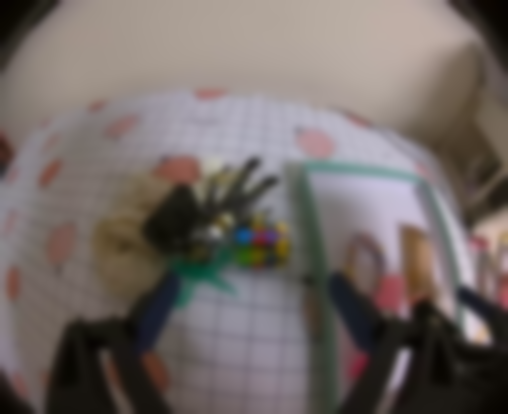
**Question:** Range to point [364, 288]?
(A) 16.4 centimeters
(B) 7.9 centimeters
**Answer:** A

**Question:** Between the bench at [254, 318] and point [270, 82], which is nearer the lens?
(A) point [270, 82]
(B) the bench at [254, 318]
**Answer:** B

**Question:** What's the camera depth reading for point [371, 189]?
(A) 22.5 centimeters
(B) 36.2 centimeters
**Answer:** A

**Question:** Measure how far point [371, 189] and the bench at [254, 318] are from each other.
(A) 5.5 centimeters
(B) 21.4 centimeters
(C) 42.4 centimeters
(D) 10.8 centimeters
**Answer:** B

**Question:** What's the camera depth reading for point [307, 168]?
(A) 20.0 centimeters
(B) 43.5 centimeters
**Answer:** A

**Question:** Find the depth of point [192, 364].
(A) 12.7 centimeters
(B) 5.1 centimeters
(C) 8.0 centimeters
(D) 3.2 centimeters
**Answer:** A

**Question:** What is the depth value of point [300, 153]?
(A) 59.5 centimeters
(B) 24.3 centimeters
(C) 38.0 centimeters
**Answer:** B

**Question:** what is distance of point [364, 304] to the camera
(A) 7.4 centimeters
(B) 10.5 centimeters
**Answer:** A

